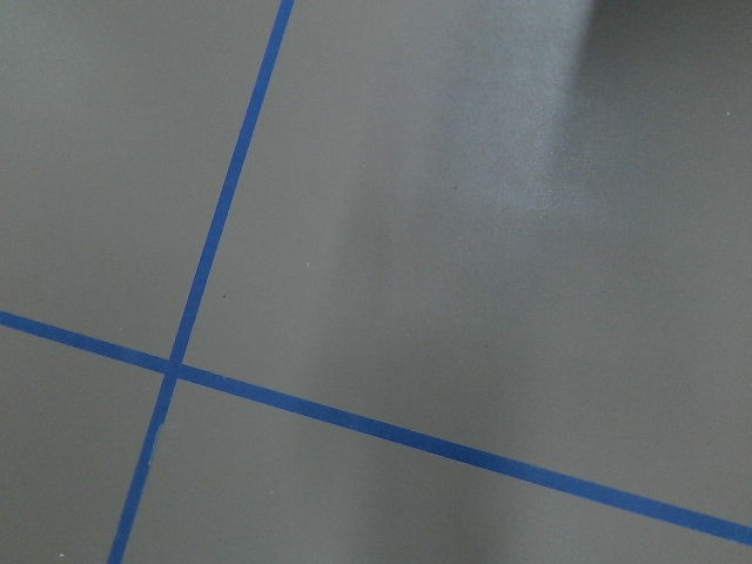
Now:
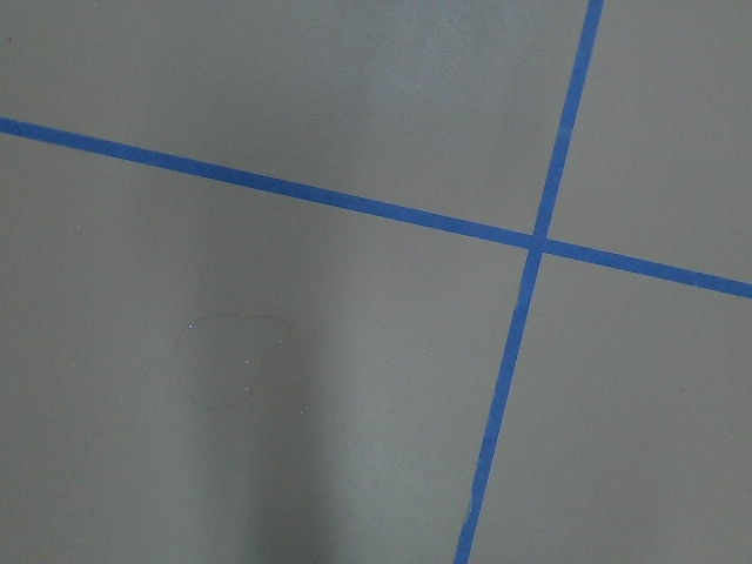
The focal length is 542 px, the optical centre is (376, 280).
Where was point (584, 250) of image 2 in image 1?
out of view
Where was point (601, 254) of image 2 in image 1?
out of view
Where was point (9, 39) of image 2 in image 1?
[224, 295]
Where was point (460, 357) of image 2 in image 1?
out of view
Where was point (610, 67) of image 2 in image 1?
out of view
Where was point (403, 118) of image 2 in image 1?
[633, 390]
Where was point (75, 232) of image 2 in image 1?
[267, 495]
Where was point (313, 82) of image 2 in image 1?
[528, 347]
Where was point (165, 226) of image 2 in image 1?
[361, 496]
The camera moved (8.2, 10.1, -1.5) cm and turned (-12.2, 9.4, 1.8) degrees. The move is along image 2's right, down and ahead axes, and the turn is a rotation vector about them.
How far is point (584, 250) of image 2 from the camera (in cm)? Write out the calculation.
In image 1: out of view, so can't triangulate
Estimated depth ≈ 38.3 cm
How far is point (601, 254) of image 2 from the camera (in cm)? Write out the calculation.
In image 1: out of view, so can't triangulate
Estimated depth ≈ 38.3 cm
